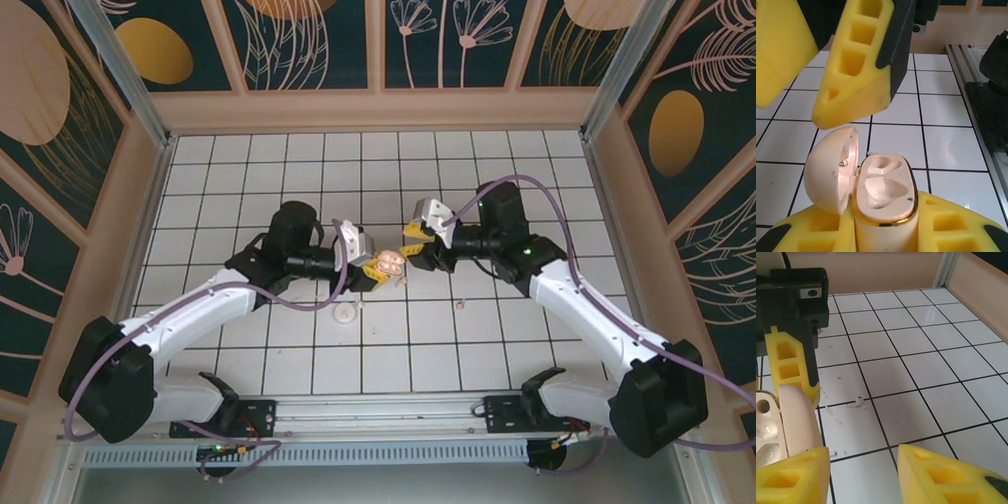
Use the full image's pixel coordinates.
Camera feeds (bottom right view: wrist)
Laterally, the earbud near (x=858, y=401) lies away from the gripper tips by 0.003 meters to the left.
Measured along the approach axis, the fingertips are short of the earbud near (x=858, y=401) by 0.257 meters.
